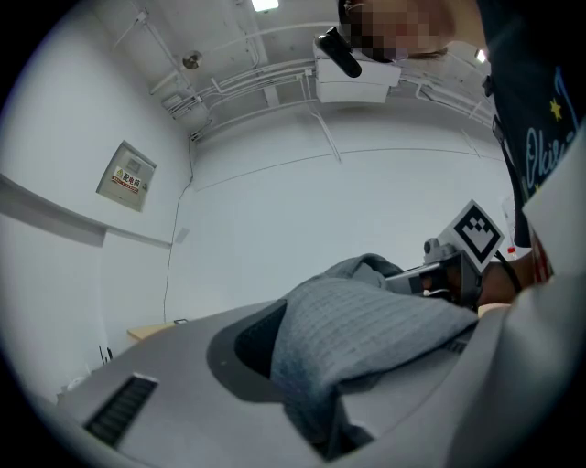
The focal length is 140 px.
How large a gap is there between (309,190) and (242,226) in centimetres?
68.2

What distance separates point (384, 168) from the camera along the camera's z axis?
3.673 ft

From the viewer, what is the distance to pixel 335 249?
3.288ft

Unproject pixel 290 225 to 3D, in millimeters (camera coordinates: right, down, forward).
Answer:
(-15, -70, 1121)

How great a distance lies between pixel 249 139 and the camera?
4.898ft

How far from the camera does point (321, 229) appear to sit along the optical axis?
1065 millimetres

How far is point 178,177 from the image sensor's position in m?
1.289

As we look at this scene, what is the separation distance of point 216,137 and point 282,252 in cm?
194.4

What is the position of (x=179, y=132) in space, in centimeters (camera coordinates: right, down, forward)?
(-146.3, -131.7, 124.8)

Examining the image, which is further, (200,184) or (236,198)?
(200,184)

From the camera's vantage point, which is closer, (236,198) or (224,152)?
(236,198)

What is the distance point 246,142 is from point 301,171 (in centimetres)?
89.2

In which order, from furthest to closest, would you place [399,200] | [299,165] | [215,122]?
[215,122] > [299,165] > [399,200]

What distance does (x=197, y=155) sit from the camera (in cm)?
161.1

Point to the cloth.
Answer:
[357,339]

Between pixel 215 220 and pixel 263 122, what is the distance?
1.466 meters

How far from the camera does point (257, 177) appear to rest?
1.309 m

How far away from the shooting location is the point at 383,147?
117.6cm
